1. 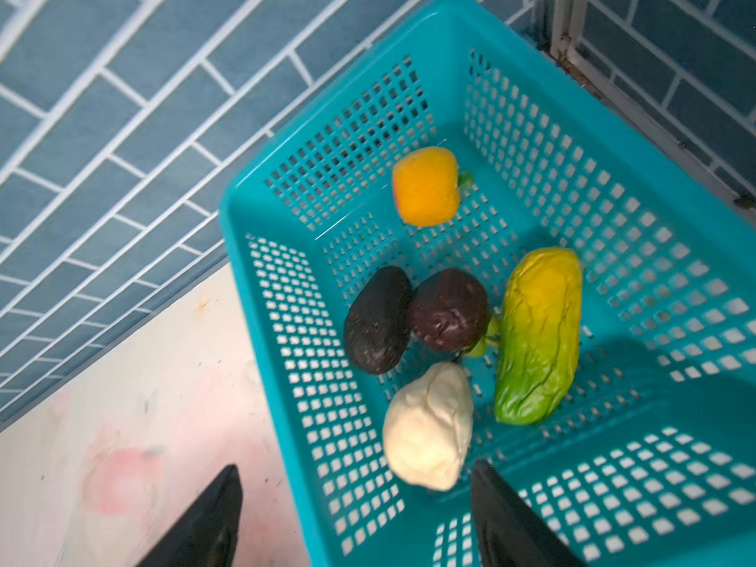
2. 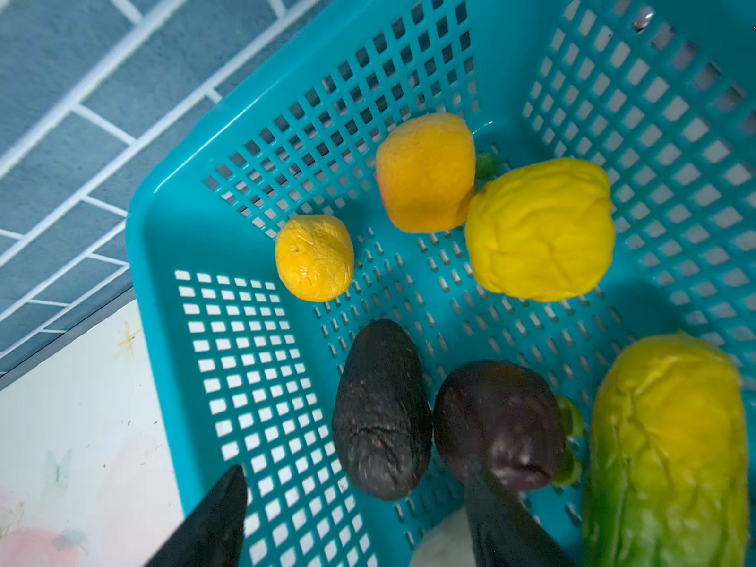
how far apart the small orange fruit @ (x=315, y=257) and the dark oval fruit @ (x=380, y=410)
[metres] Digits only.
0.093

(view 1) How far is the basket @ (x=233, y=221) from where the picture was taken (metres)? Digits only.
0.301

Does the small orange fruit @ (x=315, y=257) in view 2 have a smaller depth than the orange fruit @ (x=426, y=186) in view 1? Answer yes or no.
Yes

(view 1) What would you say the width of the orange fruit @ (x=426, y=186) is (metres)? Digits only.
0.054

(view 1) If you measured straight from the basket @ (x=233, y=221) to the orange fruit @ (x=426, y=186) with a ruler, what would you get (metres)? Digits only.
0.178

